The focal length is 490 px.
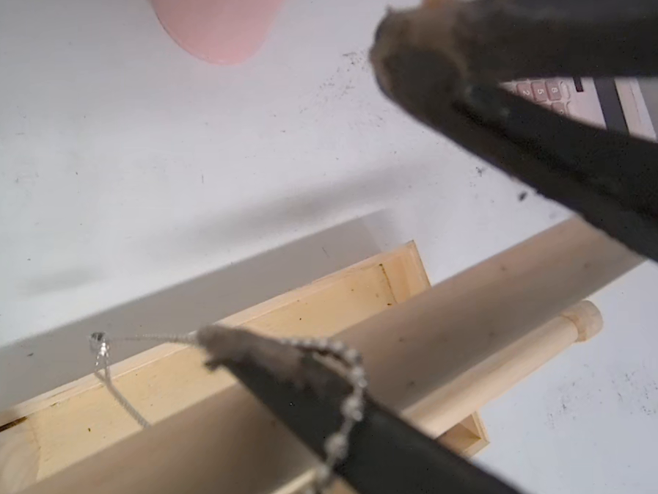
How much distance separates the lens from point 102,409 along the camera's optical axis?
0.27 metres

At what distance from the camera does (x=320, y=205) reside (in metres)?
0.39

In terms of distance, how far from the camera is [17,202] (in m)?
0.28

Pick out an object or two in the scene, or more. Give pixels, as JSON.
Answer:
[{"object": "necklace", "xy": [353, 414]}]

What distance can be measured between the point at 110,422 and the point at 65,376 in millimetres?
37

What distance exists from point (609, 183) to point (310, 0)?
0.40 meters

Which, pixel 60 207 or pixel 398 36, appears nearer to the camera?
pixel 398 36

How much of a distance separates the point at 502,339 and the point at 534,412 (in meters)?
0.40

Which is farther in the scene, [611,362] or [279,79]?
[611,362]

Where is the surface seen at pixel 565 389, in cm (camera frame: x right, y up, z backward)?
(21.1, -12.4, -47.8)

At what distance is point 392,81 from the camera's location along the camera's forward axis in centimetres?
8.2

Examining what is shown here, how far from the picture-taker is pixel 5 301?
10.34 inches

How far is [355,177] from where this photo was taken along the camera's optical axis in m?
0.42

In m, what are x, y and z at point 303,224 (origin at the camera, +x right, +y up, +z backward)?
(-0.022, 0.015, -0.379)

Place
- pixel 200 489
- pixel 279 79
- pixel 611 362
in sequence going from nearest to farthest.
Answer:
1. pixel 200 489
2. pixel 279 79
3. pixel 611 362

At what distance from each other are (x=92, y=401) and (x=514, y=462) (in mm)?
344

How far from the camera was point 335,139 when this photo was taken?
0.41 m

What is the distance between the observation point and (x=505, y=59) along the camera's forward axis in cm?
7.1
